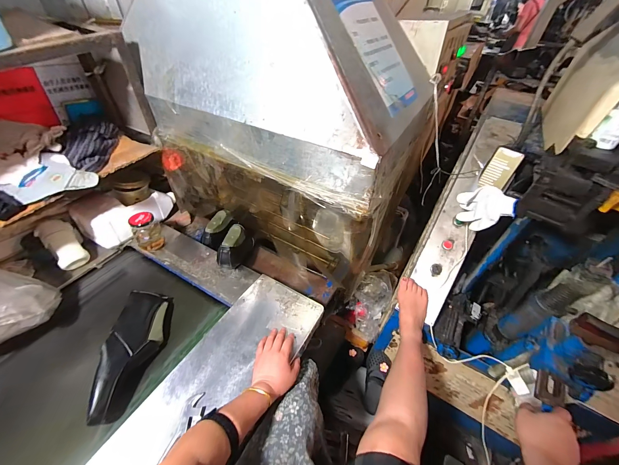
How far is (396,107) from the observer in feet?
1.998

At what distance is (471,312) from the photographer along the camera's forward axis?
0.928 meters

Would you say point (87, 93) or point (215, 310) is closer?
point (215, 310)

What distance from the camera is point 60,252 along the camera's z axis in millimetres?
776

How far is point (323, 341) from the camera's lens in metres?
1.106

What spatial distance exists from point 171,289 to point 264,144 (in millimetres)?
537

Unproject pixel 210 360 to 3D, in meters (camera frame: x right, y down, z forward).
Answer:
(-0.235, 0.305, 0.628)

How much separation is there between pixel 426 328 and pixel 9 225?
1.159 meters

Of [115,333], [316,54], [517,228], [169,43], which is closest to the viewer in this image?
[316,54]

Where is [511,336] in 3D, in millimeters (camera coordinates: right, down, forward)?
(608, 311, 795)

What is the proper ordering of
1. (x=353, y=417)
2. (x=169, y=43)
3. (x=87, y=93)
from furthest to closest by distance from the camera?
(x=353, y=417) → (x=87, y=93) → (x=169, y=43)

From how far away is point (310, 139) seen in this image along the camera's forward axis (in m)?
0.570

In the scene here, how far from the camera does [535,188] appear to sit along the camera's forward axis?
0.621 metres

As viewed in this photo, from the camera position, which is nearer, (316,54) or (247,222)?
(316,54)

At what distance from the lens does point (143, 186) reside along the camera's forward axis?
3.026 feet

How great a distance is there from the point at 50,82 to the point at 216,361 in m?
0.922

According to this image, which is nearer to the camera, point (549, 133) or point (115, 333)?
point (115, 333)

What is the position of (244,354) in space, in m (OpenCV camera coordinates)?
(-0.159, 0.300, 0.648)

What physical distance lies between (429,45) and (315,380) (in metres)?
1.006

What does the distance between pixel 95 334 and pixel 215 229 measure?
43.8cm

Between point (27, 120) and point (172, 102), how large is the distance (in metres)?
0.445

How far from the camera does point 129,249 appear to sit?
0.922 m

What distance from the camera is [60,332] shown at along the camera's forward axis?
2.288 feet
